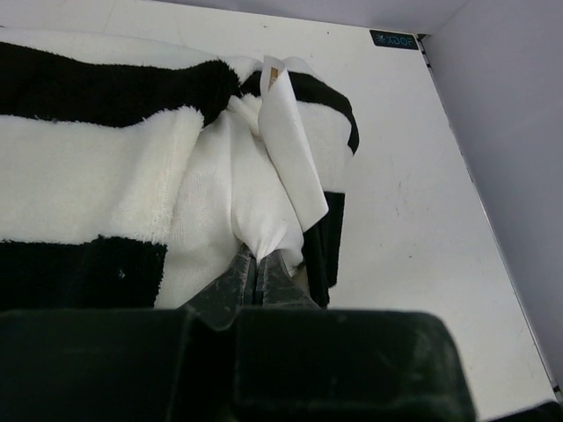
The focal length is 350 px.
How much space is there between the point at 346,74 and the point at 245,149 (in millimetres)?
423

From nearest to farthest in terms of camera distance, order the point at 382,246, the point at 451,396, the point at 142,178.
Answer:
the point at 451,396 → the point at 142,178 → the point at 382,246

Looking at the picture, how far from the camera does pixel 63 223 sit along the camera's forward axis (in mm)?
180

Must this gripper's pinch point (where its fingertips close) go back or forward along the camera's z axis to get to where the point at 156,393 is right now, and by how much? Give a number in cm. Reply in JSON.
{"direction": "back", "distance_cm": 11.4}

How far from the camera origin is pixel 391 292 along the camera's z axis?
0.460 metres

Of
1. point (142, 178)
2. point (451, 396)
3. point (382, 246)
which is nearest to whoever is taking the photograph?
point (451, 396)

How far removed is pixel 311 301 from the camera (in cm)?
8.7

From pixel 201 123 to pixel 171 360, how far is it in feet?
0.519

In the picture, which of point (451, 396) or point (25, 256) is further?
point (25, 256)

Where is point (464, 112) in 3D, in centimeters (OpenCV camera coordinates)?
(34.1, -17.3, 63.7)

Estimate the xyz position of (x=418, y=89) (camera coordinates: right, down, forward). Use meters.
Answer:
(0.243, -0.203, 0.604)

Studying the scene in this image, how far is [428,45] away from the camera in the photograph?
2.238 feet

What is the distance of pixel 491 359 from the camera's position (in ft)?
1.622

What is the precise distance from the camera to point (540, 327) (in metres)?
0.576

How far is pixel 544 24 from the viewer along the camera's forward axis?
1.700ft

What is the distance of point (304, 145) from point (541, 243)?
0.574 meters

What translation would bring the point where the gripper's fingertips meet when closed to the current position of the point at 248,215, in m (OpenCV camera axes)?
(-0.008, -0.013, 0.012)

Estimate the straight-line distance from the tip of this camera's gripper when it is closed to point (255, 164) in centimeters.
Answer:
4.7

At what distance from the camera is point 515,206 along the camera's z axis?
1.910 feet

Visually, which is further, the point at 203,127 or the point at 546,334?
the point at 546,334

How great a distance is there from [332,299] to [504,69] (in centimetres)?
47.5

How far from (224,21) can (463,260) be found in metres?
0.489

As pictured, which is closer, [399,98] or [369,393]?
[369,393]

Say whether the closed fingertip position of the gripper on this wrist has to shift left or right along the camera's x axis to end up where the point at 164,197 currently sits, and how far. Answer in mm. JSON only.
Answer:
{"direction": "left", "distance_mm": 50}

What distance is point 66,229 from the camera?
0.179 metres

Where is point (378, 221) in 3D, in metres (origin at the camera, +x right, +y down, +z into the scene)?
(0.141, 0.019, 0.486)

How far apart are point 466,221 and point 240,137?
1.621ft
